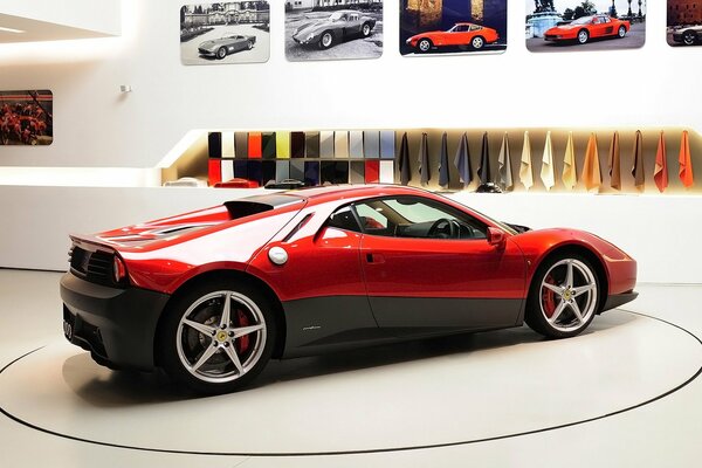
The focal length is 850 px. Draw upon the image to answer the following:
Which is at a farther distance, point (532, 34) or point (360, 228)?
point (532, 34)

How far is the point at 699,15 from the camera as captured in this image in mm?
8945

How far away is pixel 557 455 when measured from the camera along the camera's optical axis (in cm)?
361

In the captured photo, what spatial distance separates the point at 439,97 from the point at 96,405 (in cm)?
619

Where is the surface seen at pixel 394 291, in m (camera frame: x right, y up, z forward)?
(0.27, -0.35, 5.18)

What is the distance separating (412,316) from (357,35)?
5414mm

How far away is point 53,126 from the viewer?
1109cm

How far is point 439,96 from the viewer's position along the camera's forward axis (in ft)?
31.8

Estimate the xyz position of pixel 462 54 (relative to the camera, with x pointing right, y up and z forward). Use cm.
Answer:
(126, 202, 957)

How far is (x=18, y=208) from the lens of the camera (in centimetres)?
1072

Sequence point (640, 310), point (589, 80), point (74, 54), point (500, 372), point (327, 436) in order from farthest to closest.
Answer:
point (74, 54)
point (589, 80)
point (640, 310)
point (500, 372)
point (327, 436)

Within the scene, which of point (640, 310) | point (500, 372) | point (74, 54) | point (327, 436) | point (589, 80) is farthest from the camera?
point (74, 54)

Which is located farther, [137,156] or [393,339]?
[137,156]

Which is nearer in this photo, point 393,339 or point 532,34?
point 393,339

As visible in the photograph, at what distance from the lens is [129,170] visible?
35.7 ft

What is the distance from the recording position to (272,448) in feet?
12.3

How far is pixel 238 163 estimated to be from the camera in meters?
10.7

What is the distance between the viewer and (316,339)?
4.94 meters

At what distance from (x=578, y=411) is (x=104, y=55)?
8.43m

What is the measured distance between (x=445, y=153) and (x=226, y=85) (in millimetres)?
2792

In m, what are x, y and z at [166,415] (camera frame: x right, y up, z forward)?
(-0.93, -0.92, 4.30)

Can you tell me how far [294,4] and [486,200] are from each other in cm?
328

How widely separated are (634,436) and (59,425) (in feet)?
8.91
